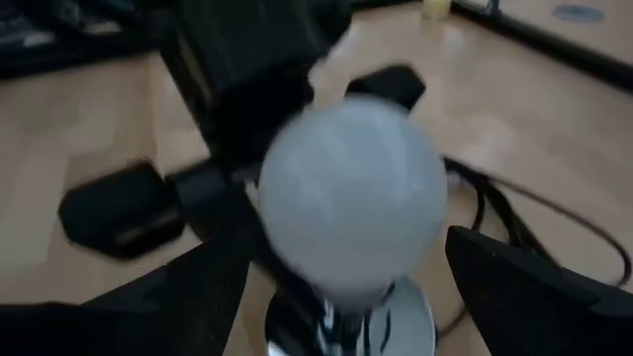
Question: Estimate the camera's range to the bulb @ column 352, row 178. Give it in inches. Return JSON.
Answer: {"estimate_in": 3.5}

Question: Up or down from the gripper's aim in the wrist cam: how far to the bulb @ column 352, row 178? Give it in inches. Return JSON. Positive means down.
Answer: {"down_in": -1.0}

